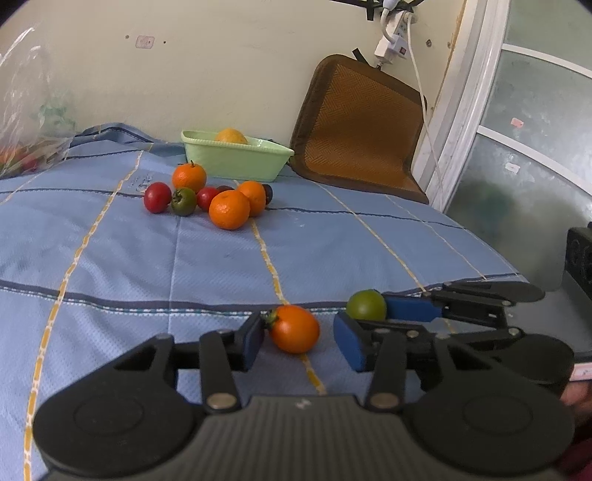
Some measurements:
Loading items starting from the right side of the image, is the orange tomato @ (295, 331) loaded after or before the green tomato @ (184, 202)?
before

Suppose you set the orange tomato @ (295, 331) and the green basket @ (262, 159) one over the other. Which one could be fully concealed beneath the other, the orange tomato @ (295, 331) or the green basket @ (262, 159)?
the orange tomato

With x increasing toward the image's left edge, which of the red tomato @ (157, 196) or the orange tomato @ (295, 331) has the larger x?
the red tomato

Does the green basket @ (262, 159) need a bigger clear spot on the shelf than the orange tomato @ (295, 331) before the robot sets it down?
yes

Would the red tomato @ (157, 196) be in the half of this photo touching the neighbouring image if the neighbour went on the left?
yes

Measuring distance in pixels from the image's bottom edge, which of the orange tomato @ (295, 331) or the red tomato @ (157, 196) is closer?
the orange tomato

